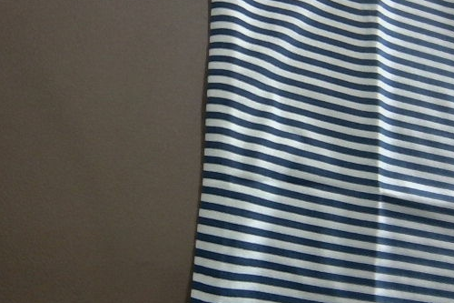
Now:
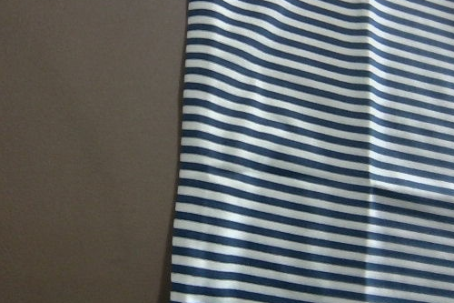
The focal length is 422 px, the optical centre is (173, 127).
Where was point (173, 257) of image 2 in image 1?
[197, 259]
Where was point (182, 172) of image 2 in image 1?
[205, 181]
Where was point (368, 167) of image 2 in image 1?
[377, 177]
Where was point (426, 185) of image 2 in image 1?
[431, 193]
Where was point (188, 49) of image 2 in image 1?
[210, 66]
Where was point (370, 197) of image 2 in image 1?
[380, 205]
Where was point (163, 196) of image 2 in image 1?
[187, 203]
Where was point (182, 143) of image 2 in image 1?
[206, 153]
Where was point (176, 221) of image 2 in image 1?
[200, 226]
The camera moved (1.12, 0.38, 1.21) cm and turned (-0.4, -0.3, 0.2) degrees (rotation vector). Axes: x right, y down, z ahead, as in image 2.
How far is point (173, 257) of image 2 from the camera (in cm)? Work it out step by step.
Same point in image 1: (197, 259)
Lens distortion: small
Without the rotation = (197, 259) rotated by (0.4, 0.3, -0.2) degrees = (200, 256)
Shift in x = 200 - 173 = 27 px
Pixels from centre = 200 - 173 = 27 px
Depth = (focal length × move right - pixels from centre × move ahead) / shift = (422 × 1.12 - 27 × 1.21) / 27 = (472.64 - 32.67) / 27 = 439.97 / 27 = 16.3 cm
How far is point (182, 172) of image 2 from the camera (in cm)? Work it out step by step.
Same point in image 1: (205, 181)
Lens distortion: small
Without the rotation = (205, 181) rotated by (0.4, 0.3, -0.2) degrees = (207, 178)
Shift in x = 207 - 182 = 25 px
Pixels from centre = 207 - 173 = 34 px
Depth = (focal length × move right - pixels from centre × move ahead) / shift = (422 × 1.12 - 34 × 1.21) / 25 = (472.64 - 41.14) / 25 = 431.5 / 25 = 17.3 cm
